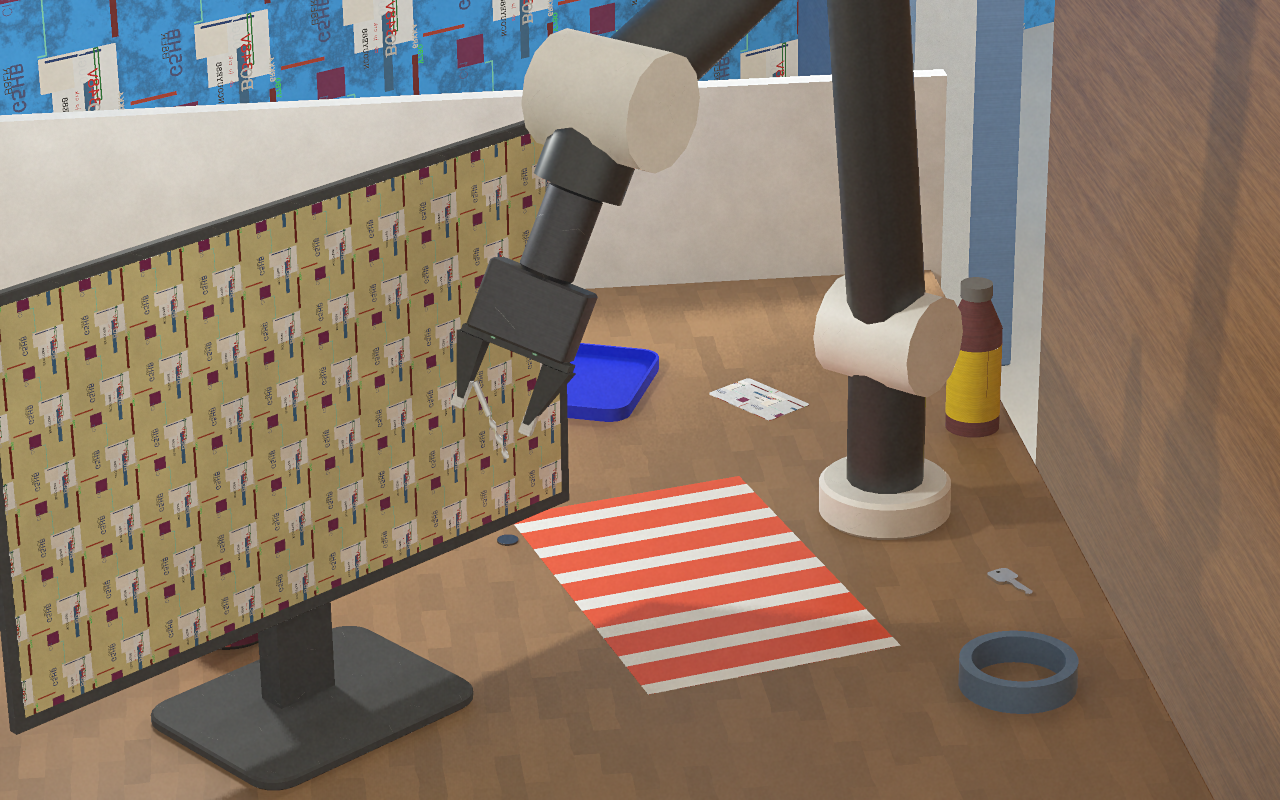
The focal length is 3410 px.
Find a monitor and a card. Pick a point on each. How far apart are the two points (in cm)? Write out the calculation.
Monitor: pixel (265, 456), depth ≈ 260.9 cm
Card: pixel (759, 399), depth ≈ 327.5 cm
Difference in the image plane ≈ 40.4 cm
Depth difference = 327.5 − 260.9 = 66.6 cm
Total distance = √(difference in the image plane² + depth difference²) = √(40.4² + 66.6²) = 77.9 cm
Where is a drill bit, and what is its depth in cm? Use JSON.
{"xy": [488, 414], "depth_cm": 253.9}
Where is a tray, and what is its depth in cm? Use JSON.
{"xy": [609, 381], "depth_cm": 331.2}
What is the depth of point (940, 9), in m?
4.604
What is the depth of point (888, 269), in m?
2.908
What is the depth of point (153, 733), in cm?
270.1
